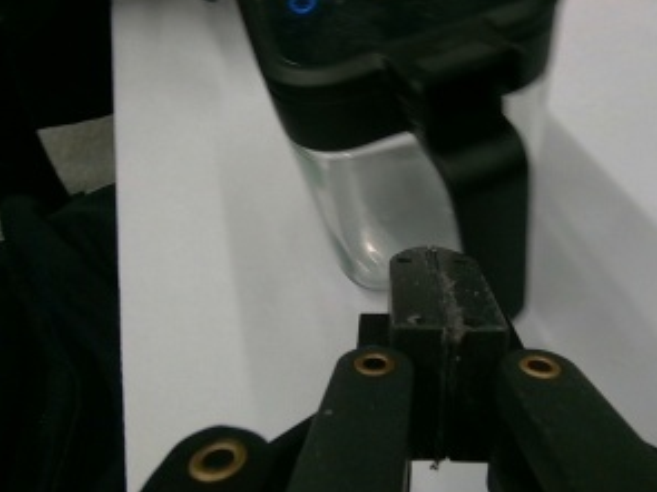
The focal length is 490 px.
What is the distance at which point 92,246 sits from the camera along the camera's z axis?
35.0 centimetres

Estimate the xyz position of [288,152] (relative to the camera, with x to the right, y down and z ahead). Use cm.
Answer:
(-1.8, -4.4, 23.2)

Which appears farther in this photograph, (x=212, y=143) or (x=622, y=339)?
(x=212, y=143)

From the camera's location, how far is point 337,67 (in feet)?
0.348

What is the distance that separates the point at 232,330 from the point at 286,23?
0.347ft

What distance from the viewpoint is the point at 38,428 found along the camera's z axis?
0.896 feet

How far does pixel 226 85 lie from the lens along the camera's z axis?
0.282 m

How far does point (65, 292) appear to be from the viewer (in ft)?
1.076

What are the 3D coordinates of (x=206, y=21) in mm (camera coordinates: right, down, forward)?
(-82, -153, 340)

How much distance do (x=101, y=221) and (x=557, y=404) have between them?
0.359 m

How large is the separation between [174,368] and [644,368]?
0.498 ft

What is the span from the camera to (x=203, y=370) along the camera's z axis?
0.171 m

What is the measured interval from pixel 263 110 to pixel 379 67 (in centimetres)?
16.3

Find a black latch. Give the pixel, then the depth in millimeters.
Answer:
(477, 170), 97 millimeters

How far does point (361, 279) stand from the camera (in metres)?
0.175

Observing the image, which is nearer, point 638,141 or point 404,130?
point 404,130

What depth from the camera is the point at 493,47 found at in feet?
0.320

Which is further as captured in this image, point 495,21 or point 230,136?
point 230,136
